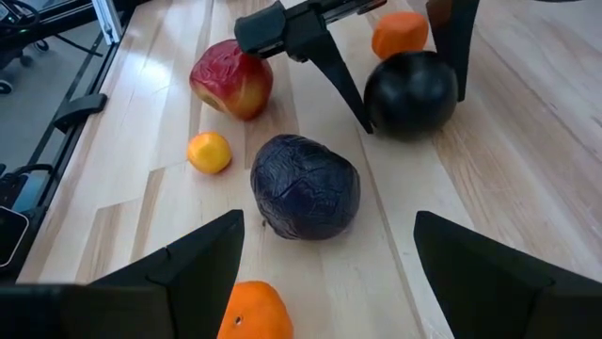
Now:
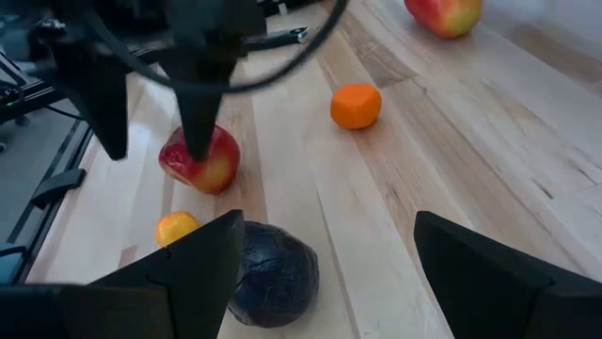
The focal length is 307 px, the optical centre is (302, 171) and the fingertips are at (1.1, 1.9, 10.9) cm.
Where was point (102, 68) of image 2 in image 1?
out of view
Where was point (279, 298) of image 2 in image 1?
[327, 207]
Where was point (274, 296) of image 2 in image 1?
[322, 204]
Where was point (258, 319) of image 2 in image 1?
[302, 229]
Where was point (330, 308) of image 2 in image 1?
[369, 229]
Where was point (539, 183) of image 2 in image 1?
[599, 120]
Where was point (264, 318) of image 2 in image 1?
[310, 228]
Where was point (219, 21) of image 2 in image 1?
out of view
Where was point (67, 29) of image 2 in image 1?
out of view
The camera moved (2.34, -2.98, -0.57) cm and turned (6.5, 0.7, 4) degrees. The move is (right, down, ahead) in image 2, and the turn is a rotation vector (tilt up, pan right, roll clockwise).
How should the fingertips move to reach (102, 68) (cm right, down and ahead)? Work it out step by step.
Match in image 1: out of view, so can't triangulate
Depth by eye ≈ 22.5 cm
Right of the camera ≈ -14.8 cm
Down from the camera ≈ -7.7 cm
From the fingertips = (right, down, depth) - fingertips = (-14.8, -7.7, 22.5) - (1.1, 1.9, 10.9) = (-15.9, -9.6, 11.6) cm
If I closed now, would that point be between the fingertips? no
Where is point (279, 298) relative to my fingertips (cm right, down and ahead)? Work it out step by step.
Match in image 1: (327, 207)
Lens distortion: small
With the camera's turn undone = (327, 207) rotated by (-6.5, -0.7, -4) degrees = (327, 241)
Parallax in y = 241 - 298 = -57 px
Pixels from centre = 241 - 171 = 70 px
Depth = (focal length · move down - pixels from centre · move ahead) / parallax = (307 · (-2.98) - 70 · (-0.57)) / (-57) = (-914.86 - (-39.9)) / (-57) = -874.96 / (-57) = 15.4 cm
Right of the camera = (x - centre x) · depth / focal length = (279 - 302) · 15.4 / 307 = -1.2 cm
Down from the camera = (y - centre y) · depth / focal length = (298 - 171) · 15.4 / 307 = 6.4 cm
From the fingertips = (right, down, depth) - fingertips = (-1.2, 6.4, 15.4) - (1.1, 1.9, 10.9) = (-2.3, 4.5, 4.5) cm
If I closed now, would that point be between the fingertips? no
